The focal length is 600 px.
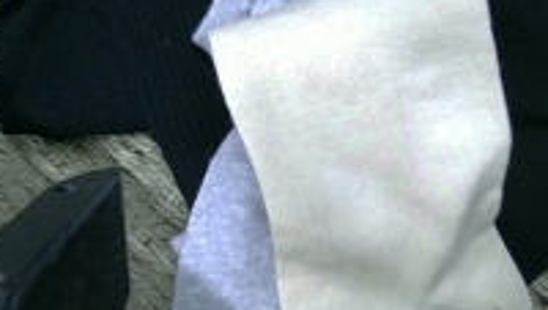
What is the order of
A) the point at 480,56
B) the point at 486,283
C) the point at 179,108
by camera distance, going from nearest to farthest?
the point at 480,56 < the point at 486,283 < the point at 179,108

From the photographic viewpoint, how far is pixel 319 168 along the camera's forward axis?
6.89 inches

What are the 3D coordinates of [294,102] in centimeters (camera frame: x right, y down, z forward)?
(0.6, -1.5, 17.3)

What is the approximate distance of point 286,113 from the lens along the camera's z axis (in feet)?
0.570

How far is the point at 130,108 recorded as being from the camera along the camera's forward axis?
221 millimetres

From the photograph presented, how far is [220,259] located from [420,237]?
6.5 centimetres

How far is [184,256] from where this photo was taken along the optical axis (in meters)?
0.201

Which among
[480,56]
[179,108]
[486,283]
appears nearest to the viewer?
[480,56]

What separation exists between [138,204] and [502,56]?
0.473 feet

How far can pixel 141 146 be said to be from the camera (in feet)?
0.754

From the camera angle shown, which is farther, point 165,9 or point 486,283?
point 165,9

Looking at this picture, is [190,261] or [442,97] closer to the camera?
[442,97]

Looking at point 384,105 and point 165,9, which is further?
point 165,9

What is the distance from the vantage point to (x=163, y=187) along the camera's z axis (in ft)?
0.745

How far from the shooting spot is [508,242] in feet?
0.669

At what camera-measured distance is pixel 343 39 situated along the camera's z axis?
0.168 metres

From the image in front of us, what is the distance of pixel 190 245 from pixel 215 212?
14 mm

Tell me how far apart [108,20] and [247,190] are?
0.087 meters

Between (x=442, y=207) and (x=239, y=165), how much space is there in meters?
0.067

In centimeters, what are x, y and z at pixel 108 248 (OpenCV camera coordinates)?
(-2.5, 1.4, 9.1)

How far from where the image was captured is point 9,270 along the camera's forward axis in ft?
0.224

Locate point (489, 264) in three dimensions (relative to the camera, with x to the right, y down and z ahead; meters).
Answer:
(0.069, 0.035, 0.188)
